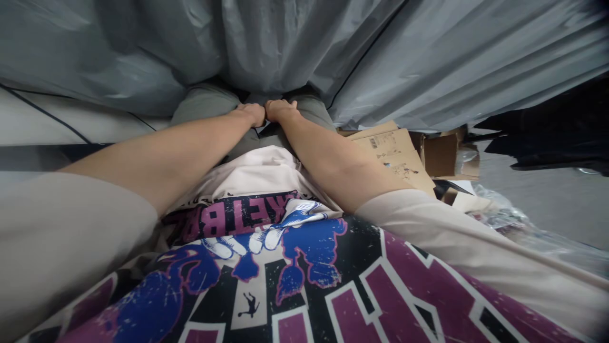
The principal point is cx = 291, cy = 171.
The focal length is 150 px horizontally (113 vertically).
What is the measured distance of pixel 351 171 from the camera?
18.6 centimetres

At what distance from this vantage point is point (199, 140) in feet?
0.65

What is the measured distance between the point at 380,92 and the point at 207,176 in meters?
0.54

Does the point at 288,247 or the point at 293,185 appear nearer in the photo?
the point at 288,247

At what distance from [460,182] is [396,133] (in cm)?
98.3

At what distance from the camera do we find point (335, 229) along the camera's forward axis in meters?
0.13

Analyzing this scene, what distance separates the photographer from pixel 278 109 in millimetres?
366

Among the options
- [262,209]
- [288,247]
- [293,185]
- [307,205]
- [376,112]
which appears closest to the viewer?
[288,247]

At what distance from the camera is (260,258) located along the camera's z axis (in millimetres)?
127

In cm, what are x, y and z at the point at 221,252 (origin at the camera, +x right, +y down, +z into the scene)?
(-6.3, 9.7, 13.5)

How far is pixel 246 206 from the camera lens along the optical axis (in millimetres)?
186

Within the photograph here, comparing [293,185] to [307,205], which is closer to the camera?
[307,205]

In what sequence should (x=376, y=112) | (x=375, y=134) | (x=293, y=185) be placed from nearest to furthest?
(x=293, y=185)
(x=376, y=112)
(x=375, y=134)

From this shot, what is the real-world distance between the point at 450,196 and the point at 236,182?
4.452ft

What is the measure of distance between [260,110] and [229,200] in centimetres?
34.5

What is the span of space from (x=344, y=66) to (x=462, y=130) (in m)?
1.17

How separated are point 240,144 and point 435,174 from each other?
1.11 metres

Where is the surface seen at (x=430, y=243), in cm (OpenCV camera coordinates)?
(10.0, 6.8, 10.7)

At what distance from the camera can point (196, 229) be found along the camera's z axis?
0.16 meters

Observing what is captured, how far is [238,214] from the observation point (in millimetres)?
179

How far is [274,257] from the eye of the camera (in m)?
0.12

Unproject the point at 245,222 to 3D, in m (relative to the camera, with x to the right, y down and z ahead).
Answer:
(-0.053, 0.080, 0.177)
